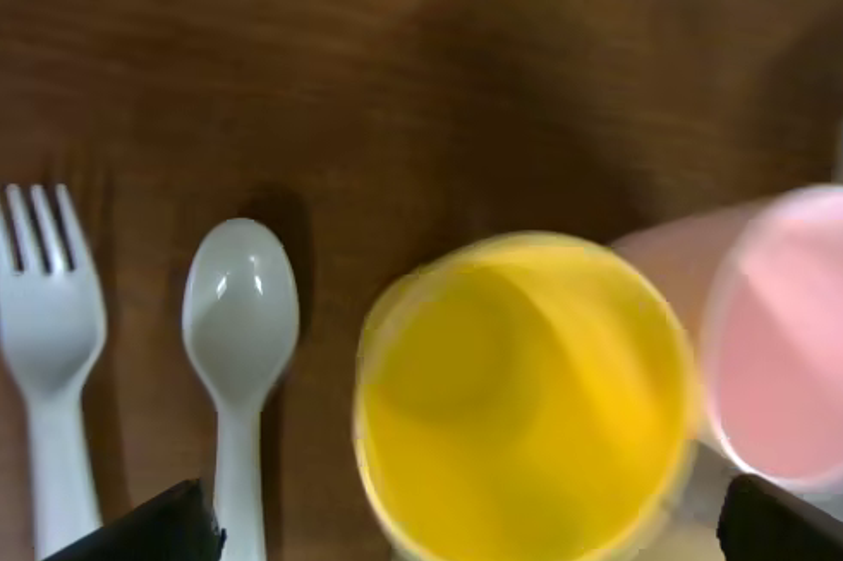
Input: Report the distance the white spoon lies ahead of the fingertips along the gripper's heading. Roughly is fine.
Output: Approximately 3 inches.
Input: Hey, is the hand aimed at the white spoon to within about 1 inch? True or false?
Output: False.
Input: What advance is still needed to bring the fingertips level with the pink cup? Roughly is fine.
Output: Approximately 3 inches.
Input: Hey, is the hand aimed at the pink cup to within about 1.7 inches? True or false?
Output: False.
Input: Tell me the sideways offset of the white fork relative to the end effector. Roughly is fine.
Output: Left: 5 inches.
